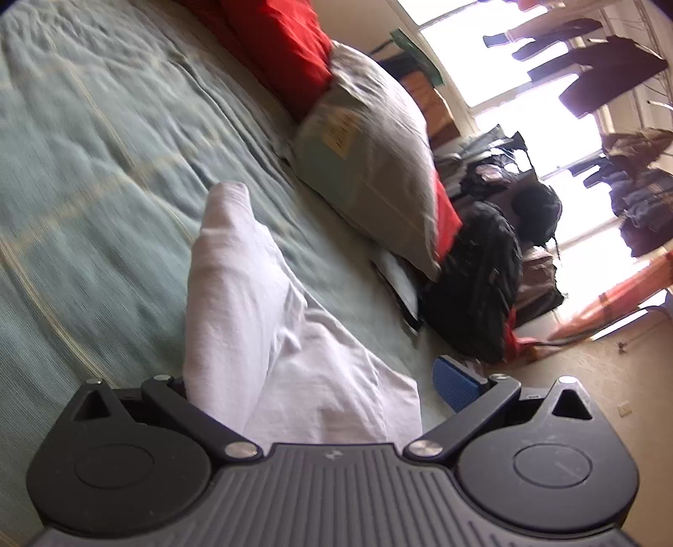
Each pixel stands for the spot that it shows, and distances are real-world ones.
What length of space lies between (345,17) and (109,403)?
2397mm

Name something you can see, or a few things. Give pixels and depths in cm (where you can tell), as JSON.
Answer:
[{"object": "grey pillow", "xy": [370, 168], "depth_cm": 56.5}, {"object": "black bag", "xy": [475, 278], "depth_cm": 70.7}, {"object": "green bedspread", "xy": [105, 189], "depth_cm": 20.2}, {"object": "red cushion", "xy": [278, 46], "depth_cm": 49.3}, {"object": "white shirt", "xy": [274, 337]}]

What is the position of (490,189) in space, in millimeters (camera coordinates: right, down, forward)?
(908, -548, 1595)

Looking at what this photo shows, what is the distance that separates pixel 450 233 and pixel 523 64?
1383 mm

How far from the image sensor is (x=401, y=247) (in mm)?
666

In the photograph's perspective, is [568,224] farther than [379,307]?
Yes

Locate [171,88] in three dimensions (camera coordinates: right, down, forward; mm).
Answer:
(-210, -257, 313)

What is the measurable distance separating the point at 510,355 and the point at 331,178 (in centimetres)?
101.3

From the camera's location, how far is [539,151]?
2.044m

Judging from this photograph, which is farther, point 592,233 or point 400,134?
point 592,233

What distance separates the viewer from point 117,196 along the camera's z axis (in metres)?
0.212

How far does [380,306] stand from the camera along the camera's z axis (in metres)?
0.577

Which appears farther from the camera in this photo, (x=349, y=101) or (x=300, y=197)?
(x=349, y=101)

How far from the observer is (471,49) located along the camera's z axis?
165.2 centimetres

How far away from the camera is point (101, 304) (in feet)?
0.571

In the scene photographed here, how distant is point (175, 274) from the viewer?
24.1cm

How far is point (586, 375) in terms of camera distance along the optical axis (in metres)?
1.535

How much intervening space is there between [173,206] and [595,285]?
2.952 metres
